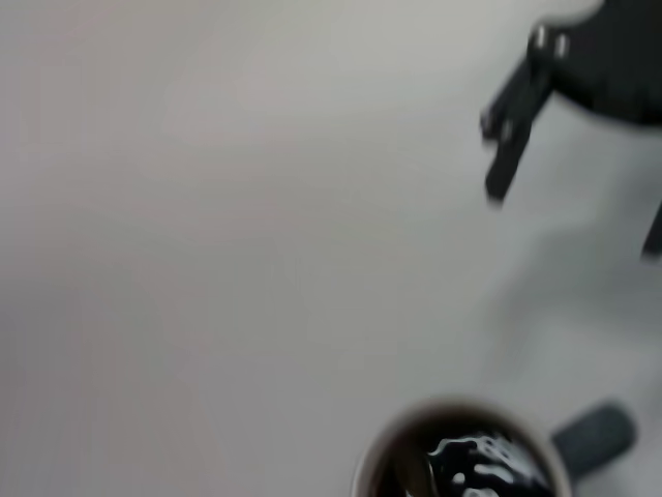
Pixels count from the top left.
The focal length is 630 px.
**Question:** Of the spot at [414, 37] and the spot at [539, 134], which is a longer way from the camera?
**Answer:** The spot at [414, 37]

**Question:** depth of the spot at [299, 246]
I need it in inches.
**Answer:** Approximately 15 inches

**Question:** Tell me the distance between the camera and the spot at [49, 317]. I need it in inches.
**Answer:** Approximately 17 inches

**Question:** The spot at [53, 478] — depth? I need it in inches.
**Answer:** Approximately 15 inches

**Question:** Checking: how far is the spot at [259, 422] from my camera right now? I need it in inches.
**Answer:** Approximately 14 inches

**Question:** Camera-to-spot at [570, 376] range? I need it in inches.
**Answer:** Approximately 12 inches

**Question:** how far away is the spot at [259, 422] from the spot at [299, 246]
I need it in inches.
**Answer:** Approximately 4 inches

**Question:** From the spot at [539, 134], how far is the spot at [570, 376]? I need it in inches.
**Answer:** Approximately 6 inches

